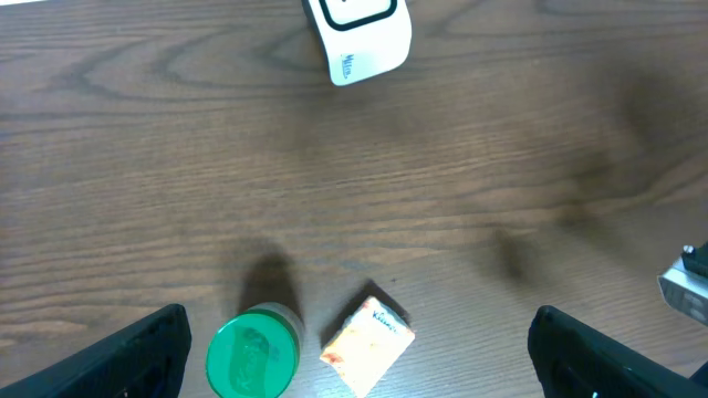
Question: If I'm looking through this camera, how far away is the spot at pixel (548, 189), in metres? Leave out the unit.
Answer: 0.386

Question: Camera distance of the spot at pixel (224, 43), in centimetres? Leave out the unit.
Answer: 39.1

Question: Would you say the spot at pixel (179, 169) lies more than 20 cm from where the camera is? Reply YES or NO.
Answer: YES

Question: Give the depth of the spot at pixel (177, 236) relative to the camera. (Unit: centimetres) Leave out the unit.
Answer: 35.0

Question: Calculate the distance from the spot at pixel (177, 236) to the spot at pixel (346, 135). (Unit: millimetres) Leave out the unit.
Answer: 197

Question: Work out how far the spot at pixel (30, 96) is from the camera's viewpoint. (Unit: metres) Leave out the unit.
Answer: 0.365

